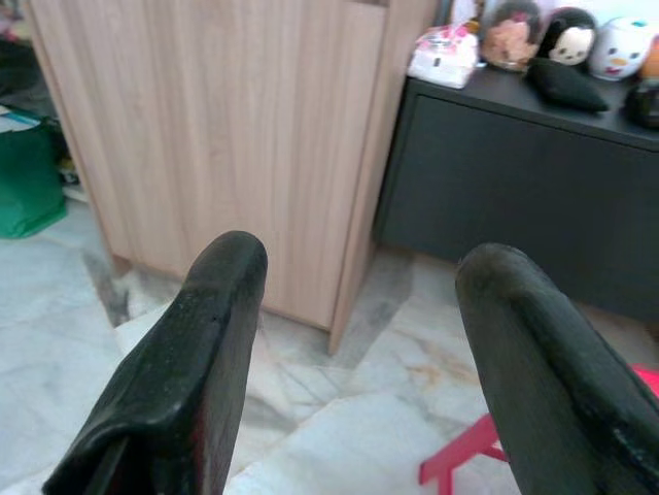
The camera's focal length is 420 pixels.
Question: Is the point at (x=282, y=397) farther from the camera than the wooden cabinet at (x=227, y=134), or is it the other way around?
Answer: the point at (x=282, y=397)

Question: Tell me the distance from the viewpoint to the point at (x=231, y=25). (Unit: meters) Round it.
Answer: 0.55 meters

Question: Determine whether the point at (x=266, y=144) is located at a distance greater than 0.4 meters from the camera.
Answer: yes

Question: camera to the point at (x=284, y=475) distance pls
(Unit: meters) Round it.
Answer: 0.74 meters

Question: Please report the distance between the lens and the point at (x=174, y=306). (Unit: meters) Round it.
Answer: 0.07 meters

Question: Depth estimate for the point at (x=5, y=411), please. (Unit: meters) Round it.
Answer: 0.76 meters

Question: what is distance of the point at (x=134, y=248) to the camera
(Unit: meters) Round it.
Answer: 0.92 meters

